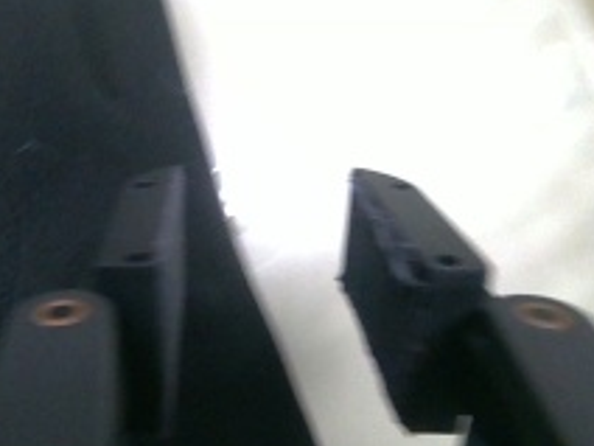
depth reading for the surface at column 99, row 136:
4.6 inches
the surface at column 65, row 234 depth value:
4.4 inches
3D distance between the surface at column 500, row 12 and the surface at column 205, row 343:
4.1 inches
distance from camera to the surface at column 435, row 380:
3.3 inches
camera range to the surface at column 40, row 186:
4.5 inches
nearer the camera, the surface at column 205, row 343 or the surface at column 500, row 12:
The surface at column 205, row 343
